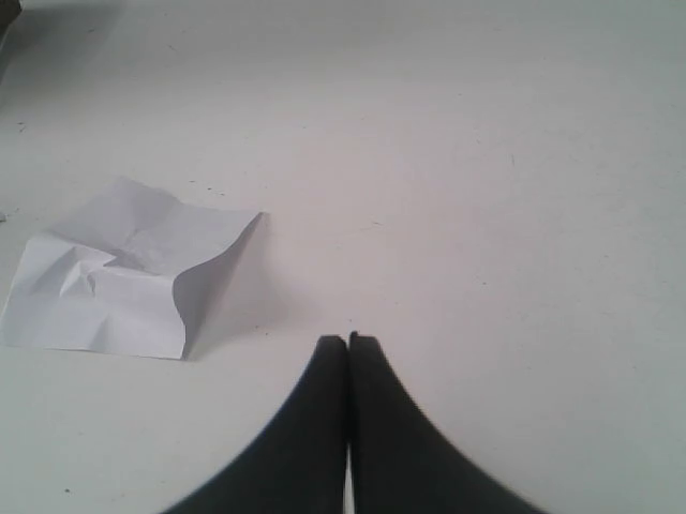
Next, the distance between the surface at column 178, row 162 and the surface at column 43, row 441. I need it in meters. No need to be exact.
0.21 metres
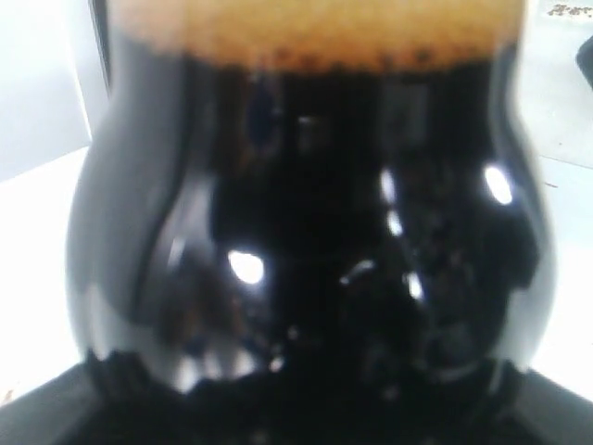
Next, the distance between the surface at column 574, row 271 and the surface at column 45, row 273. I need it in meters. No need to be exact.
0.35 metres
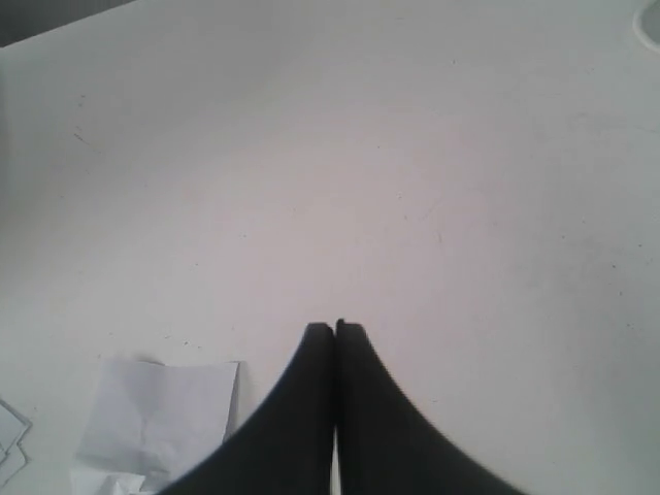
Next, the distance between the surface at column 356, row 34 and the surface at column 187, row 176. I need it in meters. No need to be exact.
0.22 metres
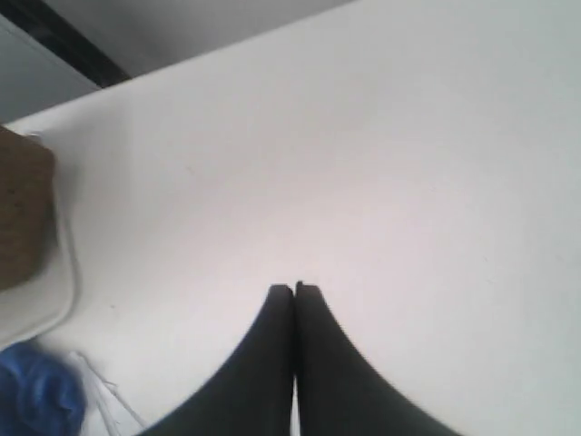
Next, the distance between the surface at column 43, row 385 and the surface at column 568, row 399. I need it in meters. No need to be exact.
0.47 metres
